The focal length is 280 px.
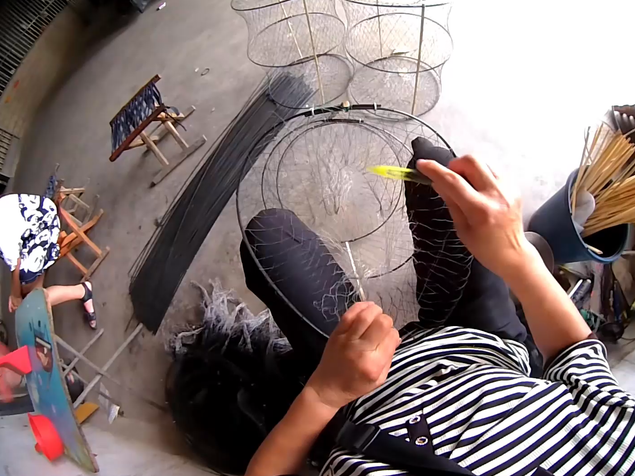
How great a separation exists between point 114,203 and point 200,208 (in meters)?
0.616

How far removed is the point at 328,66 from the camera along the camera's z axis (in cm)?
95.7

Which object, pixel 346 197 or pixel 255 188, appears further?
pixel 255 188

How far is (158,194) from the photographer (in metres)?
1.029

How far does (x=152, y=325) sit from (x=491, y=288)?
1105 mm

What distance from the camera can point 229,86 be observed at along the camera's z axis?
1.064 m

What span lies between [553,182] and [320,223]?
82.3 cm

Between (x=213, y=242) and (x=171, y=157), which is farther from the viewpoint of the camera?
(x=171, y=157)

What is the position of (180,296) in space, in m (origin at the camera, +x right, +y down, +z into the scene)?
(-0.494, 0.206, 0.895)

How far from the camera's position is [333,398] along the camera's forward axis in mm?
287

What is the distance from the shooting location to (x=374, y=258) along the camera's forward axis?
73.4 centimetres

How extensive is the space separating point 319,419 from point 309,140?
84.4 cm

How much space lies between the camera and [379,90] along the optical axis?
0.871 meters

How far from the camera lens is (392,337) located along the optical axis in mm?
292

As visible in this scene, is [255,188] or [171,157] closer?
[255,188]

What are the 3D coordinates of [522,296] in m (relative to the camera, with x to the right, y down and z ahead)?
(0.225, 0.065, 0.240)

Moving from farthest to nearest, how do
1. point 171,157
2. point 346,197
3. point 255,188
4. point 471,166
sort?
1. point 171,157
2. point 255,188
3. point 346,197
4. point 471,166

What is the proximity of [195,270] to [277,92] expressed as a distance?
722 mm

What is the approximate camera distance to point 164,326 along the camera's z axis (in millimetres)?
887

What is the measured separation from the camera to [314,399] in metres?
0.294

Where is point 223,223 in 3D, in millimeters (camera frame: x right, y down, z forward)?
(-329, -51, 930)

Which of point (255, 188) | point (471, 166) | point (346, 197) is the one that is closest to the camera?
point (471, 166)

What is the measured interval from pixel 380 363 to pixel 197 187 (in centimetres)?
91.4
